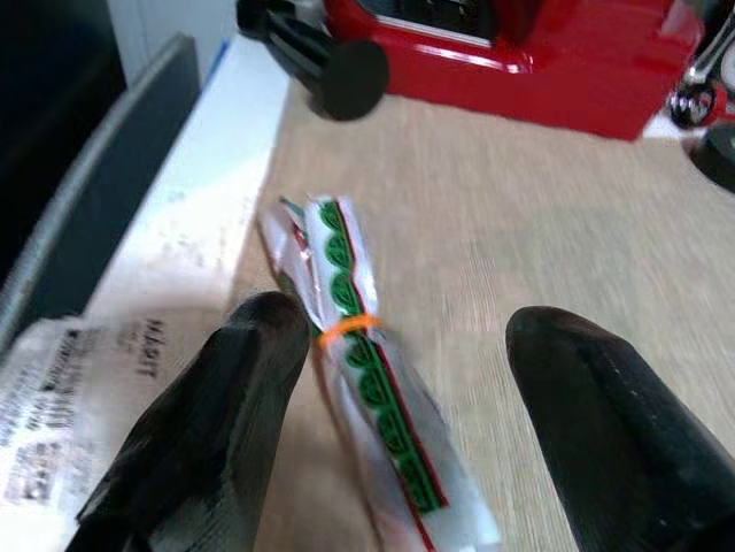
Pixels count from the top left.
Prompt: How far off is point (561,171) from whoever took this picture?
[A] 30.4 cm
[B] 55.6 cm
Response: [A] 30.4 cm

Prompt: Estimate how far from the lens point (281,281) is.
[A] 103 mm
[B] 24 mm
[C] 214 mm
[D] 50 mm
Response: [C] 214 mm

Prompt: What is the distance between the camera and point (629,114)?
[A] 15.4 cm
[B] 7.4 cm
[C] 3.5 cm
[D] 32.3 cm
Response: [D] 32.3 cm

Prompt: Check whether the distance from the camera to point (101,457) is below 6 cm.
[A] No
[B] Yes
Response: [A] No

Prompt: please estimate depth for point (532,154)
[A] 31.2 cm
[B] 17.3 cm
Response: [A] 31.2 cm

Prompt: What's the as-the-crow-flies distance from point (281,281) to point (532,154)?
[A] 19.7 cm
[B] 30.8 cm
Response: [A] 19.7 cm

